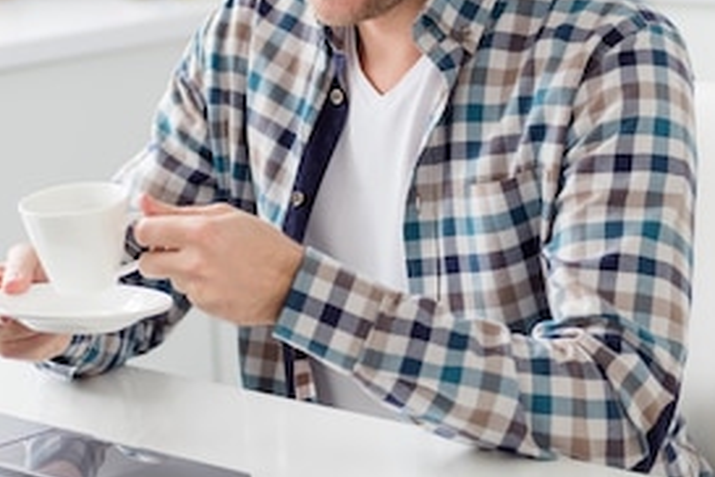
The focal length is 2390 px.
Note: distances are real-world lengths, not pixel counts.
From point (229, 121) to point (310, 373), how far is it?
9.7 inches

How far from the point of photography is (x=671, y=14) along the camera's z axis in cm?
355

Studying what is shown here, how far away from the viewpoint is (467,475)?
1647mm

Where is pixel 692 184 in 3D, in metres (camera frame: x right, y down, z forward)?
(0.25, -0.04, 1.79)

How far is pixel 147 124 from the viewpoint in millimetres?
3429

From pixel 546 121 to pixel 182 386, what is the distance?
1.17 feet

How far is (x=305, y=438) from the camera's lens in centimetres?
174

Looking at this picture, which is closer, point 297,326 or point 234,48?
point 297,326

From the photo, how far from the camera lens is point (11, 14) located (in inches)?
137

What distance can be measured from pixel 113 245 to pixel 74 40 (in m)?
1.70

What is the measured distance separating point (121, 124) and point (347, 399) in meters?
1.39

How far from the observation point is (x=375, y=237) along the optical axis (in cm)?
205

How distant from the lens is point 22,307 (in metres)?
1.64

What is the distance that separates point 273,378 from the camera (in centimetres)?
209

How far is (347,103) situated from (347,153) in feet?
0.14

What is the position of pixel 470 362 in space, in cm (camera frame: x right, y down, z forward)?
(8, 9, 167)

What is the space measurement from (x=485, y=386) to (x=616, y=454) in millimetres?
114

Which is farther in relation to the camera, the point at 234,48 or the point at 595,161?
the point at 234,48

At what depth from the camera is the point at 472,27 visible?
6.38 feet

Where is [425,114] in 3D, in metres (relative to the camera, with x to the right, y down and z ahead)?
(0.06, -0.11, 2.03)
